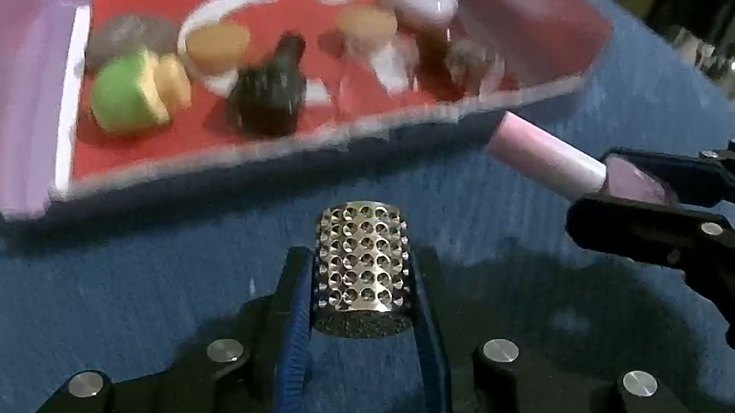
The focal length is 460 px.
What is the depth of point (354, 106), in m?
0.25
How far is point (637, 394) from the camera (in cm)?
6.1
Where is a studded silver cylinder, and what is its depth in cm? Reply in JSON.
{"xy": [361, 286], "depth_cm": 10.7}
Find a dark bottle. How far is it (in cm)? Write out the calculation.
Position in the image: (269, 94)
Opposite edges: (237, 80), (305, 87)
Apparent size = √((305 - 237)² + (87 - 80)²) = 68 px
Actual size ≈ 3.3 cm
Depth = focal length × actual size / apparent size = 460 × 3.3 / 68 = 22.3 cm
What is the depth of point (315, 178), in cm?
20.5
